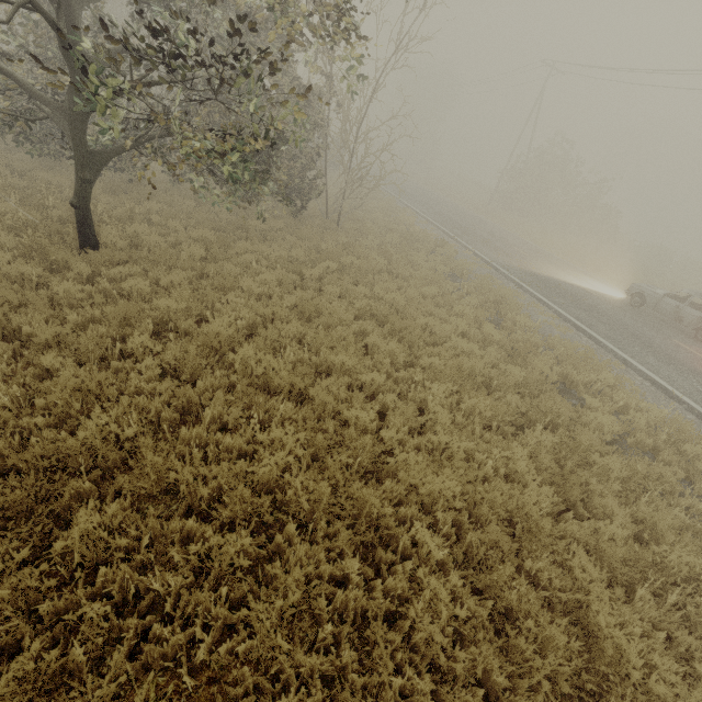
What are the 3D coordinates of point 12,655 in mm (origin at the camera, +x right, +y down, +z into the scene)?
(-2708, 2436, 2809)

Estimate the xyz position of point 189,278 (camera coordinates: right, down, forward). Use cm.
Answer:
(-383, -173, 830)

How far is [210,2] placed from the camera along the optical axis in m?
5.12

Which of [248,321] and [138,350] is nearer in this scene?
[138,350]

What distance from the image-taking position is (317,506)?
410cm

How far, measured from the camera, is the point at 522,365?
850 cm

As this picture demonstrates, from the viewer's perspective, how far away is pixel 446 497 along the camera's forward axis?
15.7ft

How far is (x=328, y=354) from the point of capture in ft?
22.5

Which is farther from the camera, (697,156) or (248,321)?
(697,156)

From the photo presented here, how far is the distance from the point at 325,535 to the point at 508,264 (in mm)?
15845

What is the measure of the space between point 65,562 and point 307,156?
1375 cm

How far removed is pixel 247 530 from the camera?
3.69m

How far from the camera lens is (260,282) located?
8.80m

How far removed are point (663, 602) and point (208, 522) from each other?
561cm

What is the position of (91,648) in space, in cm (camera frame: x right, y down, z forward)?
(-210, 242, 285)

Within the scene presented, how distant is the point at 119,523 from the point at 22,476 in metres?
1.18

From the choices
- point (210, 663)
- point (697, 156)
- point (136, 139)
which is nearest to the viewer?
point (210, 663)

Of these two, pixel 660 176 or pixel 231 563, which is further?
pixel 660 176

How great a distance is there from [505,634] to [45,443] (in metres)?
5.55

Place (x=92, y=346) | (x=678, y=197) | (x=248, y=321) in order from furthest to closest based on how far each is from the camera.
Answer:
(x=678, y=197), (x=248, y=321), (x=92, y=346)

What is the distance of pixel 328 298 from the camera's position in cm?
912

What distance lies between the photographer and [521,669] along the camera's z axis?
3166 millimetres
